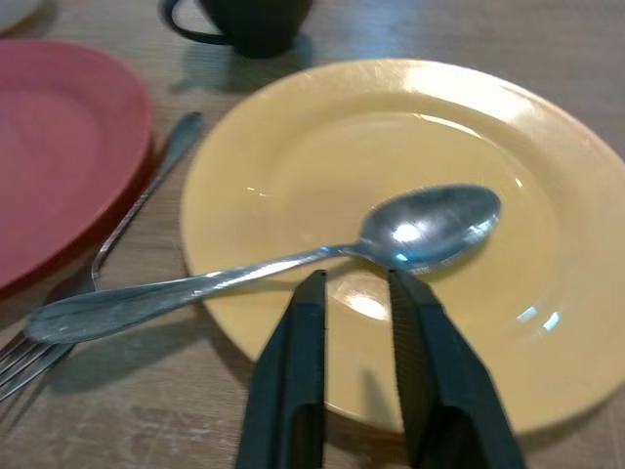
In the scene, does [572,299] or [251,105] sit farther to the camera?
[251,105]

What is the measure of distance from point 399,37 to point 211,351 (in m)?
0.275

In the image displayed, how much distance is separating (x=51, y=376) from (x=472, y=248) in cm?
18.0

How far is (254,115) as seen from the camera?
0.713 feet

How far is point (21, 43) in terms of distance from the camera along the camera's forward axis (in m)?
0.265

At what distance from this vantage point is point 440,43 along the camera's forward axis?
1.019ft

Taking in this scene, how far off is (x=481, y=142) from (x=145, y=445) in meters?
0.213

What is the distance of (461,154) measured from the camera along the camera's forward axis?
21.7 centimetres

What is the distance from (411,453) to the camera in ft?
0.255

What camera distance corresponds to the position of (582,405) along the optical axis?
129 mm

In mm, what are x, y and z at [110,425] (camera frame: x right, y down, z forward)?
(-75, 73, 143)

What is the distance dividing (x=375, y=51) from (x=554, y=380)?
0.250m

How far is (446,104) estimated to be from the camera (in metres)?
0.232

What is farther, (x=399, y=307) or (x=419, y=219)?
(x=419, y=219)

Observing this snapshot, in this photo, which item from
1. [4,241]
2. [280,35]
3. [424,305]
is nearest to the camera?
[424,305]

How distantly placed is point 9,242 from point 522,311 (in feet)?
0.743

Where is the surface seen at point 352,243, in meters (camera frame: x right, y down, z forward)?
(0.017, 0.008, 0.179)

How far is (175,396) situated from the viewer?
14.7 cm

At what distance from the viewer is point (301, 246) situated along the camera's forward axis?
0.603 feet

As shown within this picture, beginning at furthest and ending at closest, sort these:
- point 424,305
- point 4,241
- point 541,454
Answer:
point 4,241
point 541,454
point 424,305

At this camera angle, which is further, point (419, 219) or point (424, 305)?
point (419, 219)

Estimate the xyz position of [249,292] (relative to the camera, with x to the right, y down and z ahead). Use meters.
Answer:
(-0.027, 0.027, 0.161)

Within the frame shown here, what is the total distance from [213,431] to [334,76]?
196 mm
